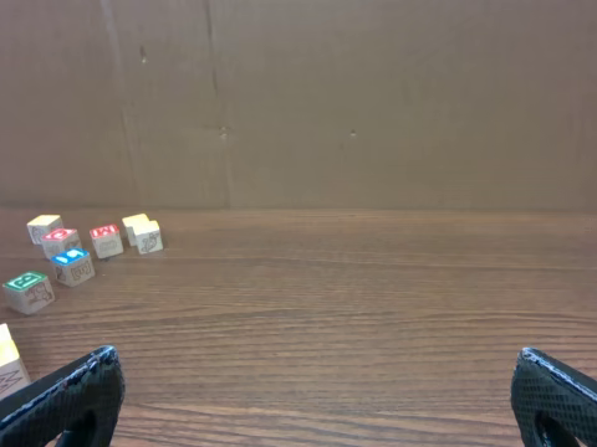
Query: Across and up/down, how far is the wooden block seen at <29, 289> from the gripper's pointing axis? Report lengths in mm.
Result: You'd move 288 mm to the left and 157 mm down.
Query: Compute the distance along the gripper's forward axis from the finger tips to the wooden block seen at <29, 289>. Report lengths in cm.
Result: 26 cm ahead.
